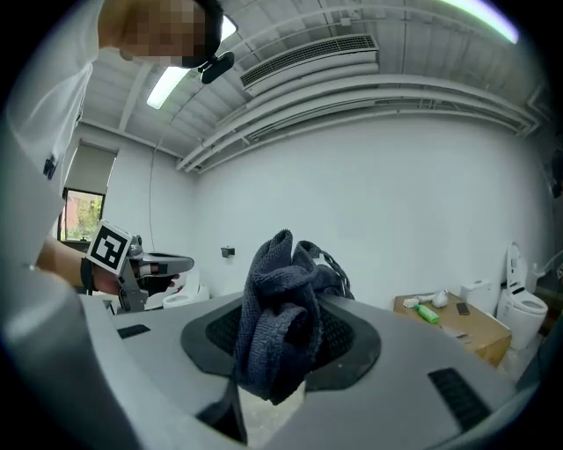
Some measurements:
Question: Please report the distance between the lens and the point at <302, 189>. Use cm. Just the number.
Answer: 135.6

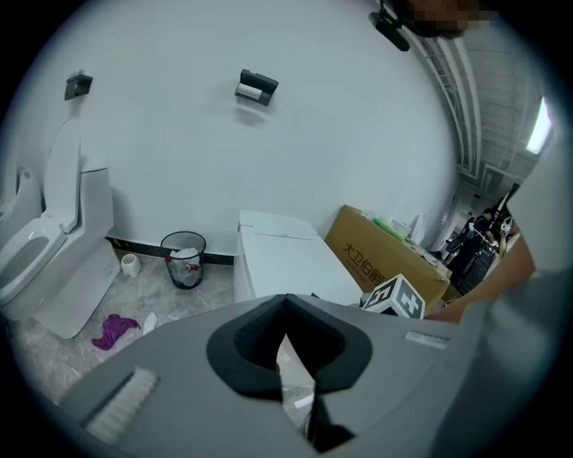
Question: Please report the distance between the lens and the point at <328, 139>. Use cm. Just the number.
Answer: 68.0

